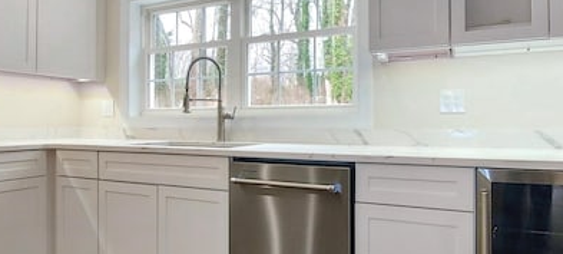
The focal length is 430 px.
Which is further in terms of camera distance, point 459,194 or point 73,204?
point 73,204

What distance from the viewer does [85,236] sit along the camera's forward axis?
238 cm

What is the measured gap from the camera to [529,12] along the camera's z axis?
1632 millimetres

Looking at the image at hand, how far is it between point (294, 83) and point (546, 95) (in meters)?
1.36

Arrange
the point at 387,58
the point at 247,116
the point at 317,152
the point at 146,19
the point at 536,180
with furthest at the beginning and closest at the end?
1. the point at 146,19
2. the point at 247,116
3. the point at 387,58
4. the point at 317,152
5. the point at 536,180

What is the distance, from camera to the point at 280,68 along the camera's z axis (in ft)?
8.70

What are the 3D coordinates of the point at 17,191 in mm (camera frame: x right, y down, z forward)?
(-1410, 345, 2362)

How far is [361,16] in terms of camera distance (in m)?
2.27

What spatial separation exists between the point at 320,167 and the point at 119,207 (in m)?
1.15

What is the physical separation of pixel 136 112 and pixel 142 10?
749 mm

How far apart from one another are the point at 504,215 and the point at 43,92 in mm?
2976

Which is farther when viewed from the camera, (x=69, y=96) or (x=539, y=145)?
(x=69, y=96)

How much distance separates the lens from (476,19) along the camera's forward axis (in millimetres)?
1735

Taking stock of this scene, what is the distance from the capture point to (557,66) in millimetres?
1836

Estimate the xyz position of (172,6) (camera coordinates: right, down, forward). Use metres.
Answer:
(-0.77, -0.86, 3.07)

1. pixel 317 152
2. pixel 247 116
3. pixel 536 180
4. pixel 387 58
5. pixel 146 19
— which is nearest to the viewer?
pixel 536 180

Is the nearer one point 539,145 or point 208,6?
point 539,145

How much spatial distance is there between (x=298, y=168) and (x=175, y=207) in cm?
69

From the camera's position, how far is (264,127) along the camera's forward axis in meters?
2.58

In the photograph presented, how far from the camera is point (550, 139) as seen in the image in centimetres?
185

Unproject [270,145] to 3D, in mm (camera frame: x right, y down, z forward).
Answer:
(-56, 96, 2210)

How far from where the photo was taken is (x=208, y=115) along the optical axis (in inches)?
111

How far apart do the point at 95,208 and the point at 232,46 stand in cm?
126
